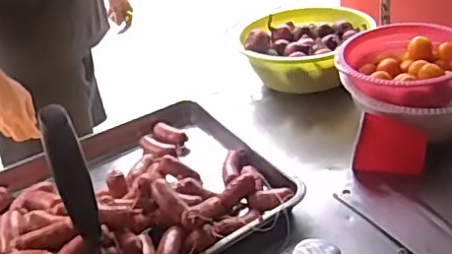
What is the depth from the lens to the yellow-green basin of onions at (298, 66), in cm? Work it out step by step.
Edges: (244, 27), (376, 26)
Actual size parallel to the image plane ≈ 28.0 cm
Size in pixels = √((376 - 244)² + (27 - 26)²) = 132 px
Focal length ≈ 550 px
Distance from the camera = focal length × actual size / size in pixels = 550 × 28.0 / 132 = 116.7 cm
